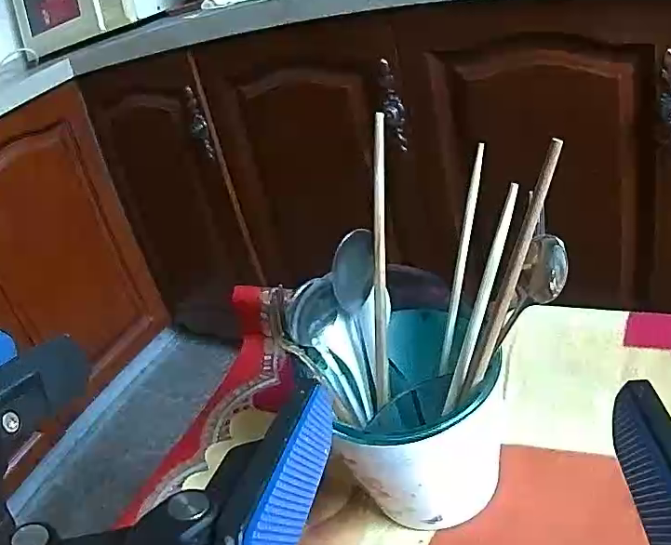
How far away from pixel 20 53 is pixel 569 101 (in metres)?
1.560

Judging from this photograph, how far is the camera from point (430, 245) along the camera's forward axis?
37.10 inches

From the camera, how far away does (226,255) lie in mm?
1217

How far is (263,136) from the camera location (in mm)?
983

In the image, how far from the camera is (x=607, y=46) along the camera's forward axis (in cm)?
62.0

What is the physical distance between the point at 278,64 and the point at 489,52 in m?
0.349

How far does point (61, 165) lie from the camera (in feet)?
3.805

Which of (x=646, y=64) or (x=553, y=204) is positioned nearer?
(x=646, y=64)

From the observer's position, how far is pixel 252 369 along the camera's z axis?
0.559 metres

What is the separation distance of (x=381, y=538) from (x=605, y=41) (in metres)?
0.613

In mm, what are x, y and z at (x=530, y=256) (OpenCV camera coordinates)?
(96, -8, 272)

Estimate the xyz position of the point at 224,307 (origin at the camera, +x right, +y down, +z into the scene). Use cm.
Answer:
(-26.3, 8.2, 133.9)

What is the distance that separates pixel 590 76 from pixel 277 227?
640mm

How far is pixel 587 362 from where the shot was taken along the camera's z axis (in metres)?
0.387

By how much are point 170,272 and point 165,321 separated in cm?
18.0

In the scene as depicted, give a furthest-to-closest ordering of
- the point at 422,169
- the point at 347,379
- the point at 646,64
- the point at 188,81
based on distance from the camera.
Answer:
the point at 188,81 → the point at 422,169 → the point at 646,64 → the point at 347,379

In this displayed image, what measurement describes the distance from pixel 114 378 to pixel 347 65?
38.03 inches

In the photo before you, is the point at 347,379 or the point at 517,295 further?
the point at 347,379

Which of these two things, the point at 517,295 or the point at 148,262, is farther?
the point at 148,262

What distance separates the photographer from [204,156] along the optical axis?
107.8 cm

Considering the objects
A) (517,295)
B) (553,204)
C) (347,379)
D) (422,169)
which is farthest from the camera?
(422,169)

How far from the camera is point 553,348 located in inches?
15.86

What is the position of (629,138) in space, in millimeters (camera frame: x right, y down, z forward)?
(382, -179, 671)
